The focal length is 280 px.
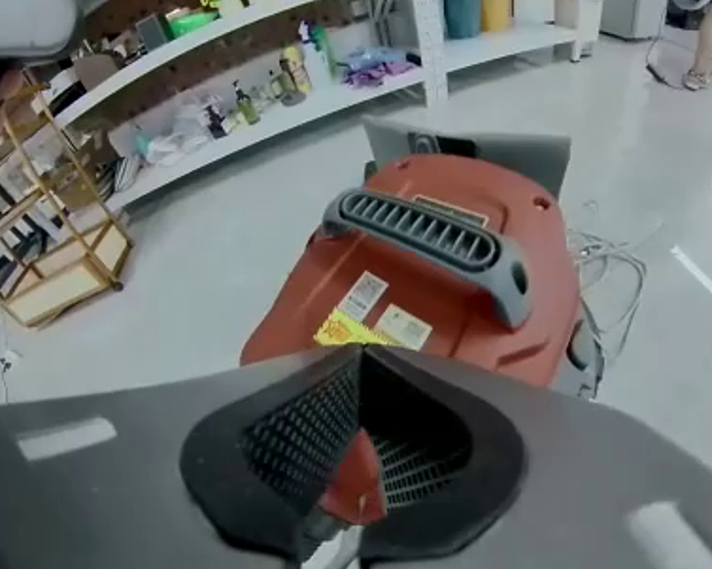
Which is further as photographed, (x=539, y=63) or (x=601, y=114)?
(x=539, y=63)

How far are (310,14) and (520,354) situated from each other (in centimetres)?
168.8

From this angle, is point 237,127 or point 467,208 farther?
point 237,127

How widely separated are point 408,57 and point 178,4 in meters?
1.209

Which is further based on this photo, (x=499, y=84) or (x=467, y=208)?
(x=499, y=84)

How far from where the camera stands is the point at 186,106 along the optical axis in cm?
102.9

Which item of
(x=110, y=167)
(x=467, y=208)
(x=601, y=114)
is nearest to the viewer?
(x=467, y=208)

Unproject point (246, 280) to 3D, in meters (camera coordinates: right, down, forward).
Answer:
(-0.319, -0.004, 0.820)

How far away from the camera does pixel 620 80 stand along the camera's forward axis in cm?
83.8

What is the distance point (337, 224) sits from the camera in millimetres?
184

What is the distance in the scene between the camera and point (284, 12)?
1006 mm

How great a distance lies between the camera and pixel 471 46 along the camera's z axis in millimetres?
950

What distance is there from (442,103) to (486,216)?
1.152m

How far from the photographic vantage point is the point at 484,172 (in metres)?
0.196

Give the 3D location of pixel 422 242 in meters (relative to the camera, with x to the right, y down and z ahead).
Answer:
(0.034, -0.021, 0.143)

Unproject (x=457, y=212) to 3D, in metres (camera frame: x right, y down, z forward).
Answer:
(0.072, -0.049, 0.188)

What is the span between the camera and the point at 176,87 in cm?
115.3

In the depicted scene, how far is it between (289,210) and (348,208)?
800 millimetres

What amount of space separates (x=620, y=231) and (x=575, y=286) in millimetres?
657

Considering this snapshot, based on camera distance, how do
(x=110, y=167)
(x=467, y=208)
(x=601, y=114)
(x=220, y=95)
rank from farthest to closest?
(x=220, y=95) > (x=110, y=167) > (x=601, y=114) > (x=467, y=208)

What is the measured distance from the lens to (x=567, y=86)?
2.949 feet

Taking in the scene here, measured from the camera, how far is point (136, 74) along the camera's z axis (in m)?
0.650
